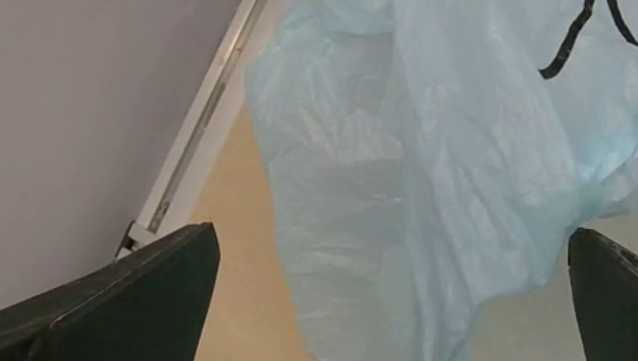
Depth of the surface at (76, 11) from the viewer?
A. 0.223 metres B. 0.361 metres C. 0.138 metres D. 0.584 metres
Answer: B
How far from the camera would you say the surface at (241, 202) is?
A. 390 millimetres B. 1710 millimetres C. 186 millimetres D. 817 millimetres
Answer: A
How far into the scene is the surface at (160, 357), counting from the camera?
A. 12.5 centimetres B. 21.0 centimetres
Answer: A
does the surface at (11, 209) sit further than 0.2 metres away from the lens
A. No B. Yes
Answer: B
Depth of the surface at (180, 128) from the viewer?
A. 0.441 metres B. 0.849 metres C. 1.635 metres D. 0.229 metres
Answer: A
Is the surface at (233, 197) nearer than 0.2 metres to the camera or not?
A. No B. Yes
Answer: A
